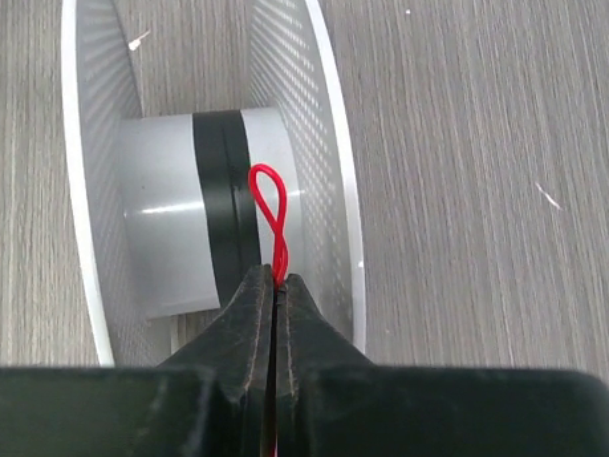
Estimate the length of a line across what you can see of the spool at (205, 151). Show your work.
True size ≈ 6.6 cm
Edges: (67, 160), (350, 142)
Size in pixels = sqrt((350 - 67)^2 + (160 - 142)^2) = 284 px
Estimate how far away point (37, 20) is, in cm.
32.4
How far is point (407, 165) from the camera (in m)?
0.342
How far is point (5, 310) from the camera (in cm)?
29.4
